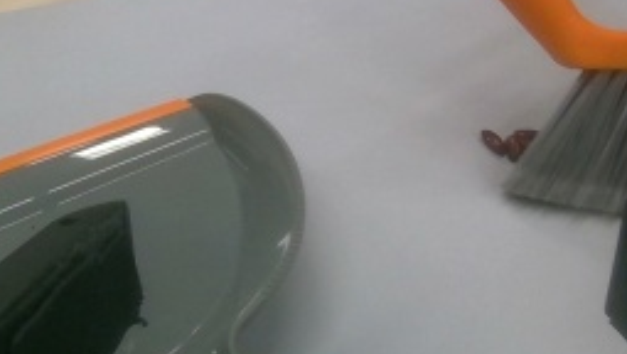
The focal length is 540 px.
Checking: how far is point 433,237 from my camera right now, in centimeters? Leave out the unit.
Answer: 21.7
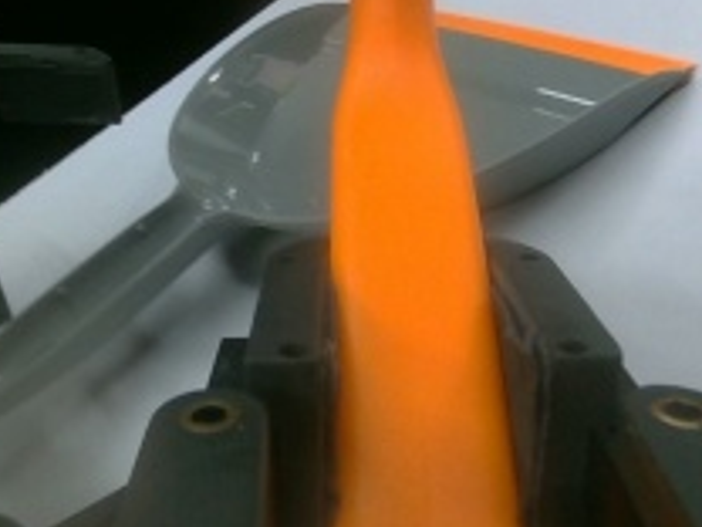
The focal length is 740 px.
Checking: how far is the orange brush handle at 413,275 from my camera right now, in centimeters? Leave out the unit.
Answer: 8.7
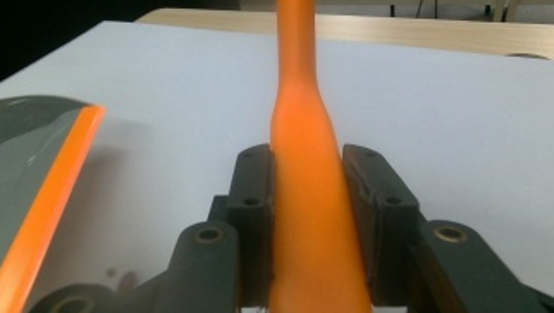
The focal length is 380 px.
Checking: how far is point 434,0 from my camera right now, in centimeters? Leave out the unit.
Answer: 127.0
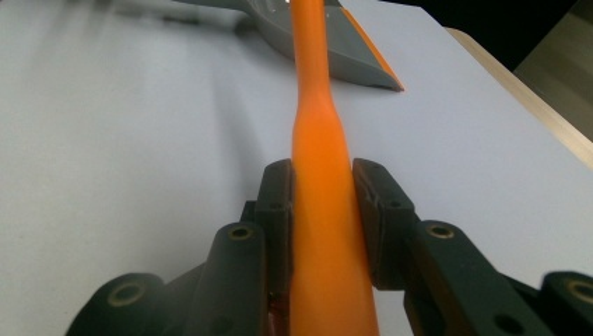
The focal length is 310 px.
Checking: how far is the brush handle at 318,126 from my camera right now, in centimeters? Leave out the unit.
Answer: 10.0
